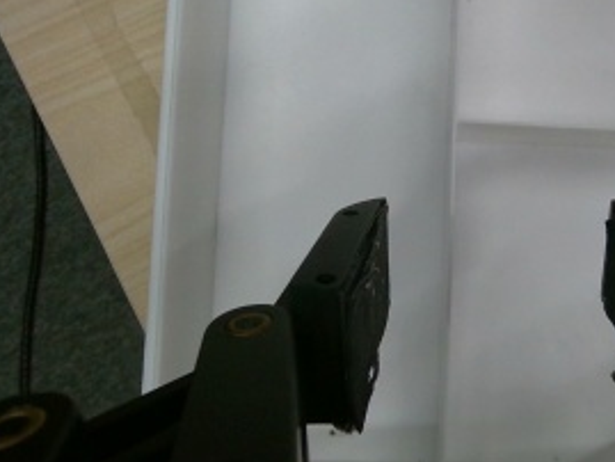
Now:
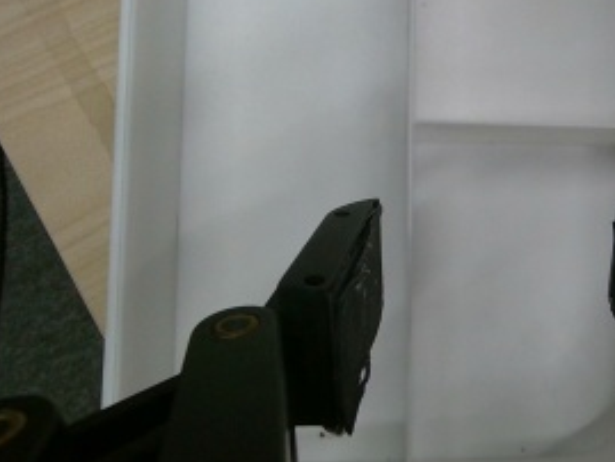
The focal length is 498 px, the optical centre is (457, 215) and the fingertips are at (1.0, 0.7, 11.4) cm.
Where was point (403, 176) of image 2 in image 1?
[445, 173]
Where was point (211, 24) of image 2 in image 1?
[254, 16]
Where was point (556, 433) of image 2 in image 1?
[592, 443]
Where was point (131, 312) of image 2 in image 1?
[170, 296]
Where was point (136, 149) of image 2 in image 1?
[179, 142]
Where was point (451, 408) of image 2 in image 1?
[484, 411]
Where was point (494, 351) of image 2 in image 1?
[530, 354]
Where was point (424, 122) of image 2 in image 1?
[466, 121]
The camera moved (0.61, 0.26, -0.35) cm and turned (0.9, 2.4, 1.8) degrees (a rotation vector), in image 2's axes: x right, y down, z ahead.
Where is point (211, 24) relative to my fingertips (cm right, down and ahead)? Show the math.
In image 1: (254, 16)
Lens distortion: small
With the camera's turn undone = (254, 16) rotated by (-0.9, -2.4, -1.8) degrees = (224, 28)
Shift in x = 224 - 211 = 13 px
Pixels from centre = 224 - 457 = -233 px
Depth = (focal length * move right - pixels from centre * move ahead) / shift = (498 * 0.61 - (-233) * (-0.35)) / 13 = (303.78 - 81.55) / 13 = 222.23 / 13 = 17.1 cm
Right of the camera = (x - centre x) * depth / focal length = (211 - 457) * 17.1 / 498 = -8.4 cm
Down from the camera = (y - centre y) * depth / focal length = (24 - 215) * 17.1 / 498 = -6.6 cm
From the fingertips = (right, down, depth) - fingertips = (-8.4, -6.6, 17.1) - (1.0, 0.7, 11.4) = (-9.4, -7.3, 5.7) cm
Between the fingers? no
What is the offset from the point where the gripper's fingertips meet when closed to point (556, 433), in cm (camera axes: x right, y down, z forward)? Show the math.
In image 1: (592, 443)
Lens distortion: small
With the camera's turn undone = (592, 443) rotated by (-0.9, -2.4, -1.8) degrees = (578, 446)
Shift in x = 578 - 556 = 22 px
Pixels from centre = 578 - 457 = 121 px
Depth = (focal length * move right - pixels from centre * move ahead) / shift = (498 * 0.61 - 121 * (-0.35)) / 22 = (303.78 - (-42.35)) / 22 = 346.13 / 22 = 15.7 cm
Right of the camera = (x - centre x) * depth / focal length = (556 - 457) * 15.7 / 498 = 3.1 cm
Down from the camera = (y - centre y) * depth / focal length = (433 - 215) * 15.7 / 498 = 6.9 cm
From the fingertips = (right, down, depth) - fingertips = (3.1, 6.9, 15.7) - (1.0, 0.7, 11.4) = (2.1, 6.2, 4.3) cm
Between the fingers? no
